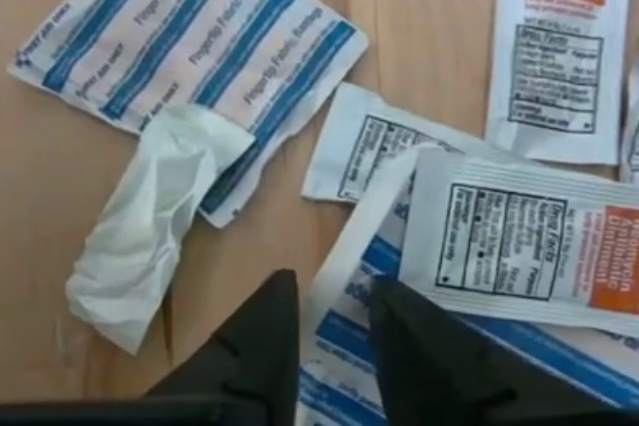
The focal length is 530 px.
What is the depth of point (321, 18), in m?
0.13
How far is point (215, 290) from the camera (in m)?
0.12
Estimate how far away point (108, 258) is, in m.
0.12
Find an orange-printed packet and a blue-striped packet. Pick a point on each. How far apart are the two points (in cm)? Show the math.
Orange-printed packet: pixel (543, 244), depth ≈ 12.2 cm
Blue-striped packet: pixel (185, 27), depth ≈ 12.7 cm
Difference in the image plane ≈ 9.8 cm
Depth difference = 12.7 − 12.2 = 0.5 cm
Total distance = √(difference in the image plane² + depth difference²) = √(9.8² + 0.5²) = 9.8 cm
